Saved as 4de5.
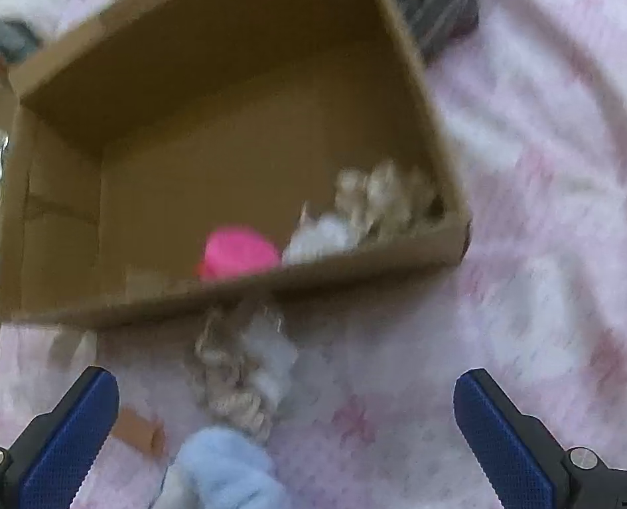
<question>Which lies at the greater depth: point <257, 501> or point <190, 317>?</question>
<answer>point <190, 317></answer>
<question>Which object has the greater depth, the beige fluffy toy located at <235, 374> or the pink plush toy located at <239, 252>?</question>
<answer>the pink plush toy</answer>
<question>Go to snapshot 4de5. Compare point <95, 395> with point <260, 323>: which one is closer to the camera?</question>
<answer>point <95, 395></answer>
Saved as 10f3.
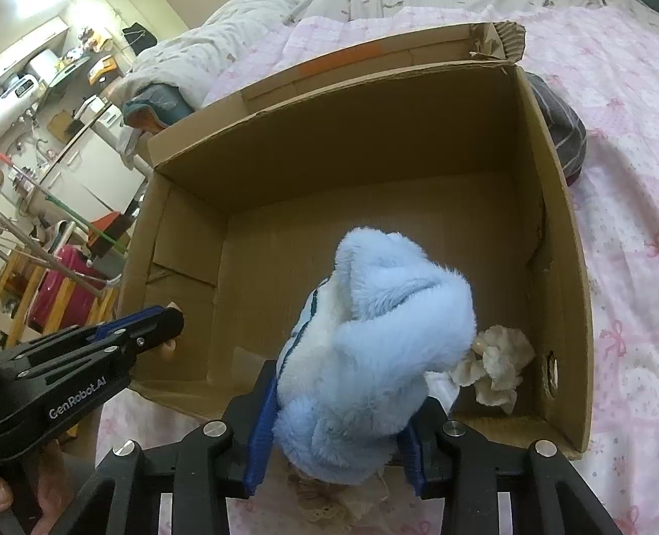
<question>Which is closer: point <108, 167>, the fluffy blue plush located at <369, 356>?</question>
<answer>the fluffy blue plush located at <369, 356></answer>
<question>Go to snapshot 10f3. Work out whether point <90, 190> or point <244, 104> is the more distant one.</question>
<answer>point <90, 190></answer>
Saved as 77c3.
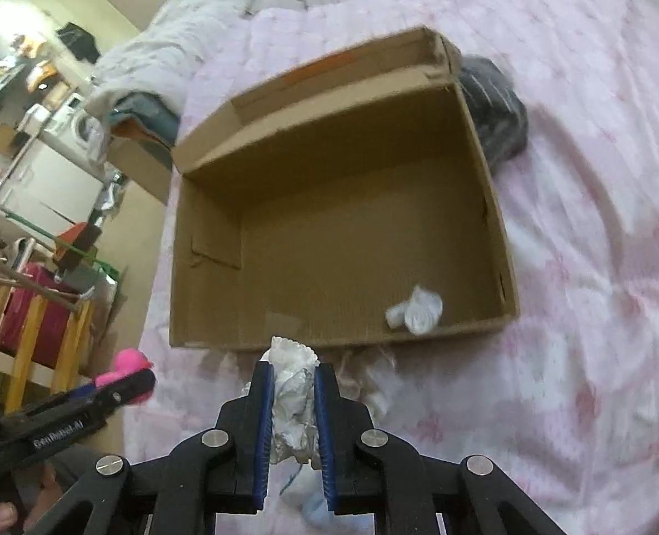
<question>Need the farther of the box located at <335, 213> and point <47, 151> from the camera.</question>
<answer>point <47, 151></answer>
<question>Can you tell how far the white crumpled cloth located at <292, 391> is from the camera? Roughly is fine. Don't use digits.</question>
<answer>one hundred sixteen millimetres</answer>
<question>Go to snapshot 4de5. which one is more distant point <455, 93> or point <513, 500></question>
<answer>point <455, 93></answer>
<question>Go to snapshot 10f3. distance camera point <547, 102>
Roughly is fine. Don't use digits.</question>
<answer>one hundred seventy-three millimetres</answer>
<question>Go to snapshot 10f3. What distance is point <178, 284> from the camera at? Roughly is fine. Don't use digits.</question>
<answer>two hundred fifty-six millimetres</answer>
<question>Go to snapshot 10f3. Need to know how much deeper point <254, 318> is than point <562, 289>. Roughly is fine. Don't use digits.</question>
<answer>one hundred fifty-six millimetres</answer>
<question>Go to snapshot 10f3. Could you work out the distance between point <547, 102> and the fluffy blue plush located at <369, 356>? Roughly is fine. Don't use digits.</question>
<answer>two hundred forty-three millimetres</answer>
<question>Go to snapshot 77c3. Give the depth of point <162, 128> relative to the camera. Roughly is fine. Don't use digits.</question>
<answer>five hundred sixty-four millimetres</answer>
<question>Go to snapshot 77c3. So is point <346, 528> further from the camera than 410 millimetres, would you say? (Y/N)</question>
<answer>N</answer>
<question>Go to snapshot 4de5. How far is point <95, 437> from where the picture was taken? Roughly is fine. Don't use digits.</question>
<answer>eighty-six millimetres</answer>
